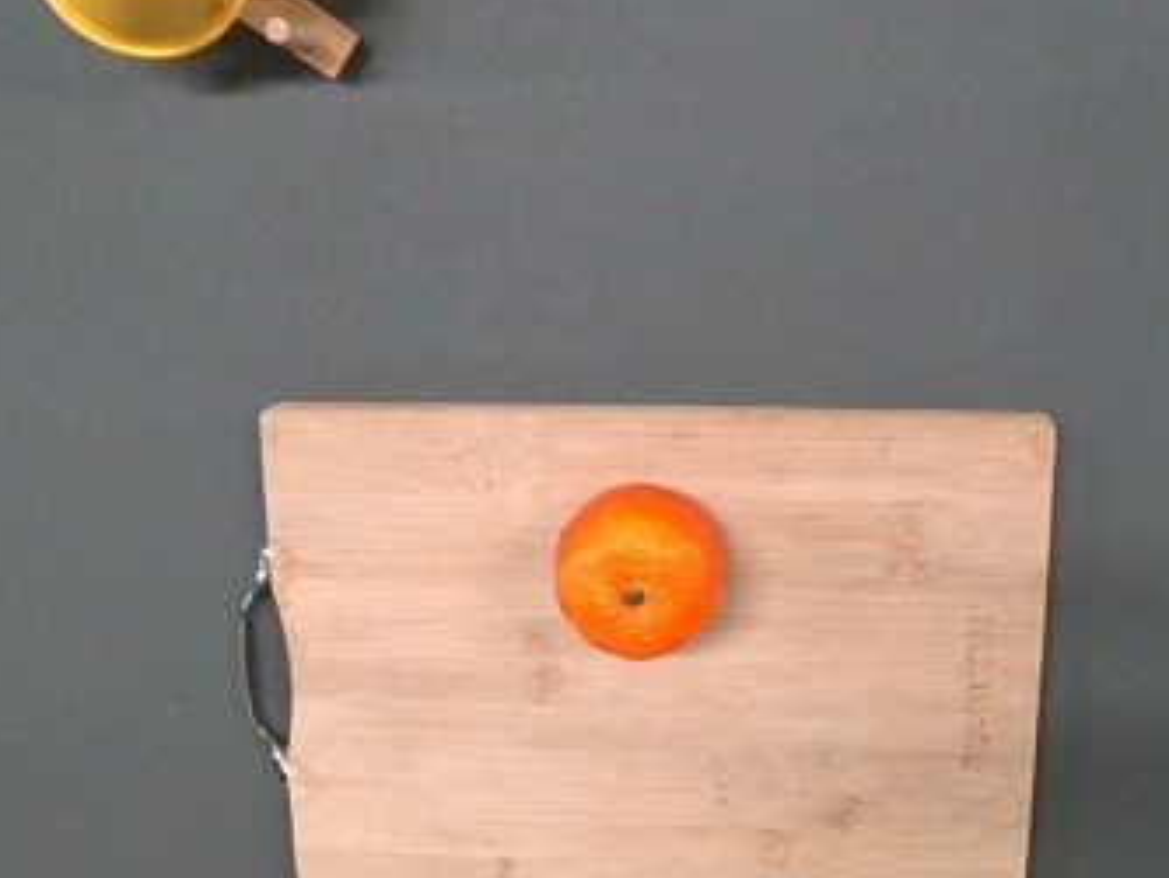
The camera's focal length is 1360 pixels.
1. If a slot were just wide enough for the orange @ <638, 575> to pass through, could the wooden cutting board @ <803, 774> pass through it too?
No.
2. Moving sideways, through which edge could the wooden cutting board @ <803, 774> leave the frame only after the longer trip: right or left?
Left.
